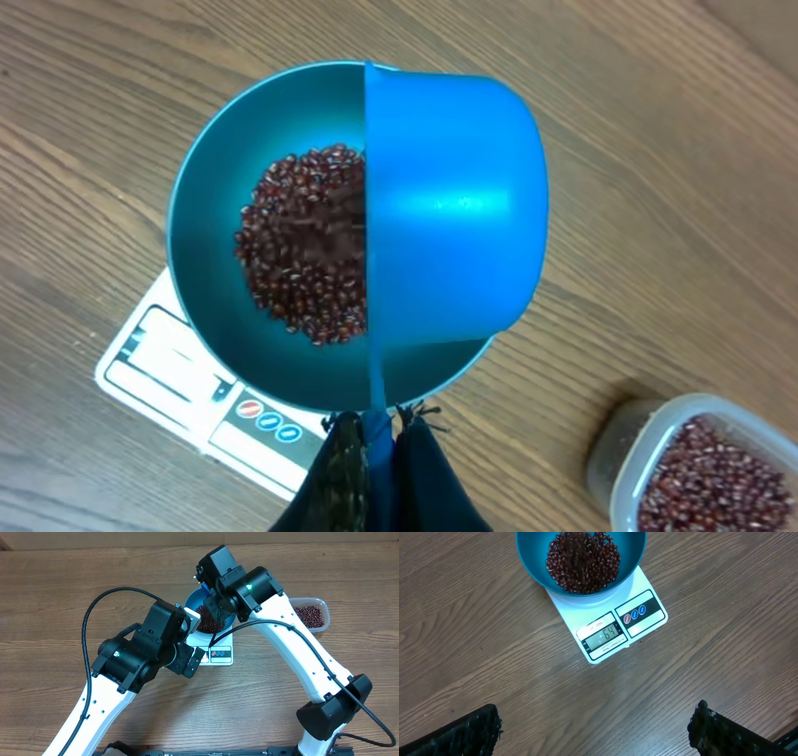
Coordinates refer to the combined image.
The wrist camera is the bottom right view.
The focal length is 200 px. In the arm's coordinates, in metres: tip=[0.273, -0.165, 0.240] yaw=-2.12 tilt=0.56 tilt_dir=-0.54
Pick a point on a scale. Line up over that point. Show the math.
Scale: pixel (639, 616)
Going straight down, the gripper lands at: (599, 679)
Gap right in the picture ≈ 0.065 m
Gap up in the picture ≈ 0.105 m
Picture right, in the arm's axes = (cos(yaw), sin(yaw)) = (cos(-2.12), sin(-2.12)) = (-0.522, -0.853)
Picture up, in the arm's axes = (-sin(yaw), cos(yaw)) = (0.853, -0.522)
Move = gap right · picture right + gap up · picture up = 0.065 · (-0.522, -0.853) + 0.105 · (0.853, -0.522) = (0.056, -0.110) m
New position = tip + move = (0.273, -0.165) + (0.056, -0.110) = (0.329, -0.275) m
Length of the move = √(0.056² + (-0.110)²) = 0.123 m
Lined up before the move (within 0.02 m)? 0.123 ≥ 0.02, so no
